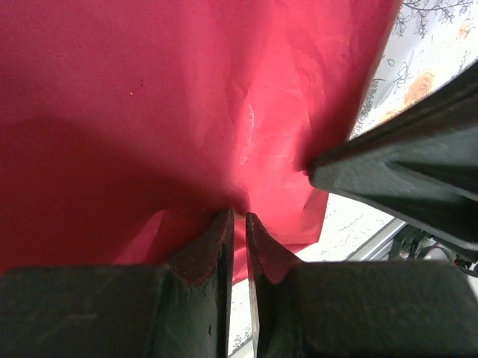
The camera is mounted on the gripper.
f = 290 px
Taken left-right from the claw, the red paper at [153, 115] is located 3.0 centimeters left.
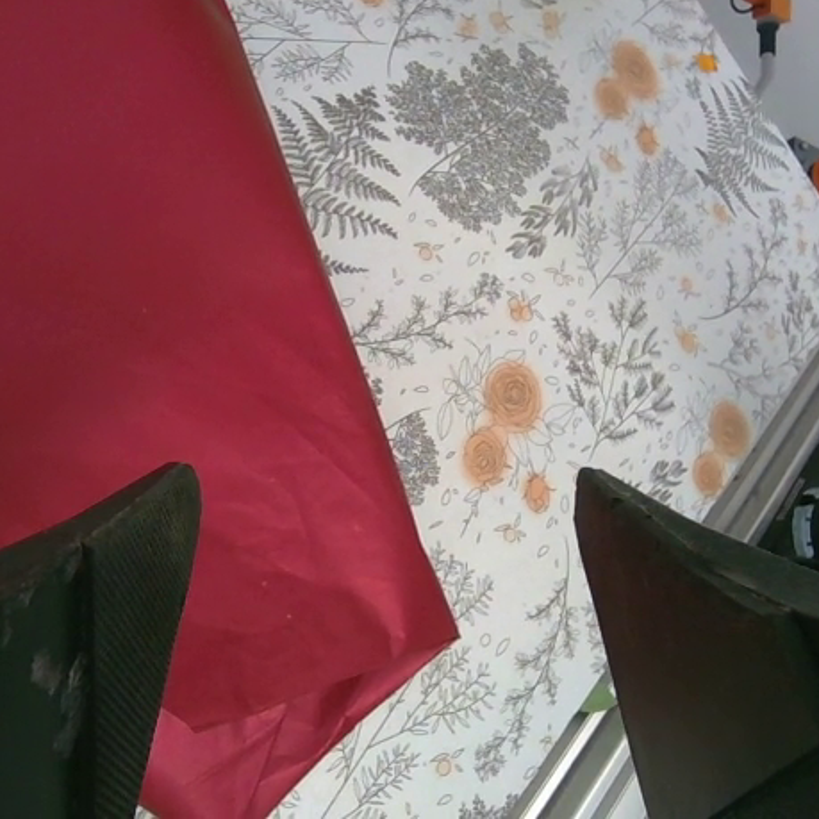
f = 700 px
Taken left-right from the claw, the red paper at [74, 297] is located 11.6 centimeters left.
